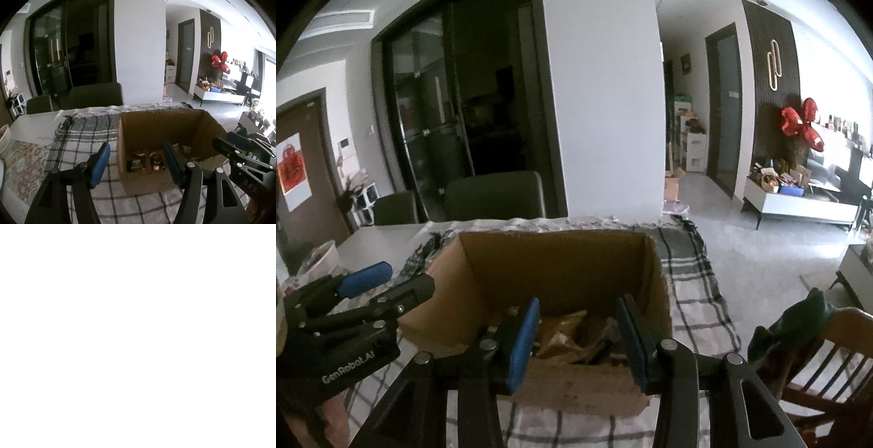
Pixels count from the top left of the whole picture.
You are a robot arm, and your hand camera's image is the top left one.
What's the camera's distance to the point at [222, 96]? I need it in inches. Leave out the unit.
73.5
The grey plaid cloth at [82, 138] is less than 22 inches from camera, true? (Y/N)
Y.
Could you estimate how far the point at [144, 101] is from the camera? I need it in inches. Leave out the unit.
56.9
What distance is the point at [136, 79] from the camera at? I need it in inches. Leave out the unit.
49.4
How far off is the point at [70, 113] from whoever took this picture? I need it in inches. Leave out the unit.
20.5
